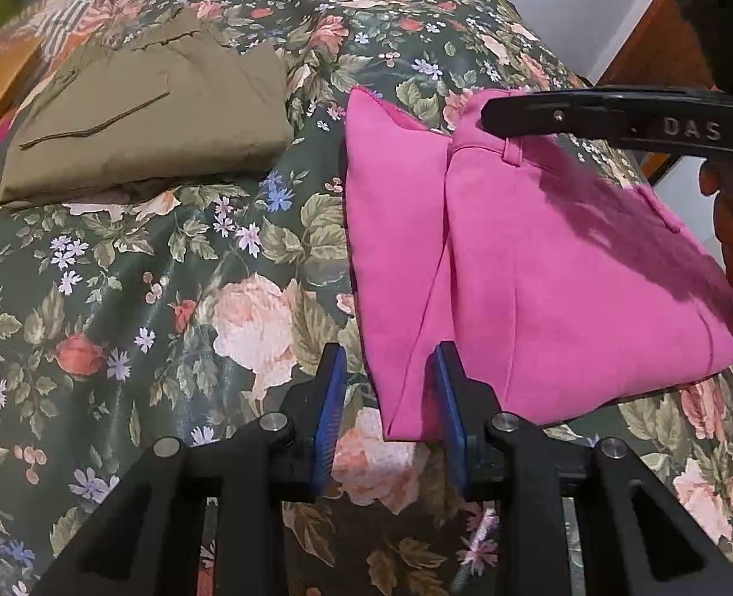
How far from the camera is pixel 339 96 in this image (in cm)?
25.1

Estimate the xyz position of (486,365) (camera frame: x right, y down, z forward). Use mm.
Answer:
(40, 23, 116)

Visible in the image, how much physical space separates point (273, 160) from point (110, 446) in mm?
179

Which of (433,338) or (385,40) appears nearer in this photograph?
(433,338)

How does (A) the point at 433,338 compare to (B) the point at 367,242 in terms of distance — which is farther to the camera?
(B) the point at 367,242

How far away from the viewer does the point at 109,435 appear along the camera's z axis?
4.75 inches

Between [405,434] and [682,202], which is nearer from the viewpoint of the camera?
[405,434]

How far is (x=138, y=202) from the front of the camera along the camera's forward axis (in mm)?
178

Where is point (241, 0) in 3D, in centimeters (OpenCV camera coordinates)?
(-17.3, -37.6, 32.8)

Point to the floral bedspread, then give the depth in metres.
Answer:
(156, 296), 0.154 metres

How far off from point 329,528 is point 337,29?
347 mm

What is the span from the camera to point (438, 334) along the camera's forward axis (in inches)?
4.75

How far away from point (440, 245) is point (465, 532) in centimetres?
10.3

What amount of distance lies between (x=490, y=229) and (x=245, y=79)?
0.205m

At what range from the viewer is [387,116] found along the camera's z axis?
0.597 ft

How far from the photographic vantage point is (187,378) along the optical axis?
4.96 inches

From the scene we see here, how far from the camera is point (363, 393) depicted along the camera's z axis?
121 mm

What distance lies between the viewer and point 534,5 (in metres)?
1.241
